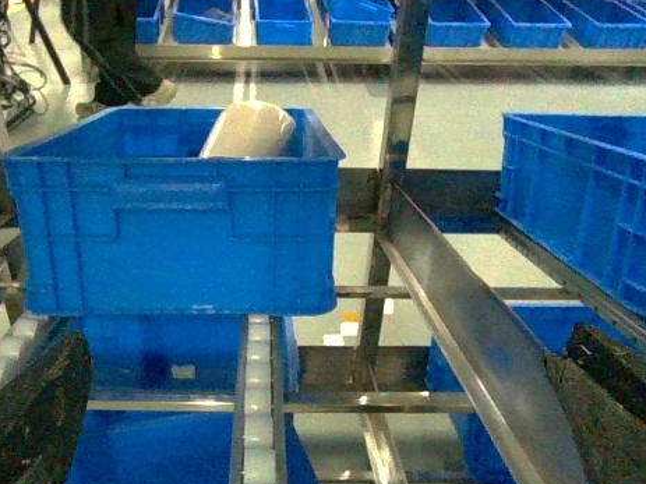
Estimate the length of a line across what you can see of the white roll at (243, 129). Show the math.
Actual size ≈ 12.0 cm
Endpoints: (212, 129), (295, 129)
Size in pixels = 295 - 212 = 83 px
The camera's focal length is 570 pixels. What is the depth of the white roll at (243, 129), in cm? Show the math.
Distance from the camera = focal length * actual size / size in pixels = 570 * 12.0 / 83 = 82.4 cm
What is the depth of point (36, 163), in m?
0.504
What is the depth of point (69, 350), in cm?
9.1
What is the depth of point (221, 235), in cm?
53.9
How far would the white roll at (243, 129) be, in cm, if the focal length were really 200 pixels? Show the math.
Distance from the camera = focal length * actual size / size in pixels = 200 * 12.0 / 83 = 28.9 cm
